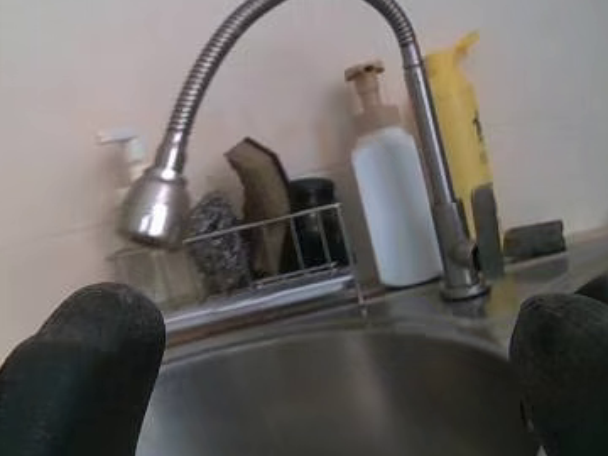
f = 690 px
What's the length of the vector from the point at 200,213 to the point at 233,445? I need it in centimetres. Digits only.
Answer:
18.5
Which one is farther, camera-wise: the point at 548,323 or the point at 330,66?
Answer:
point at 330,66
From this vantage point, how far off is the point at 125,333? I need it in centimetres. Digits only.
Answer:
8.7
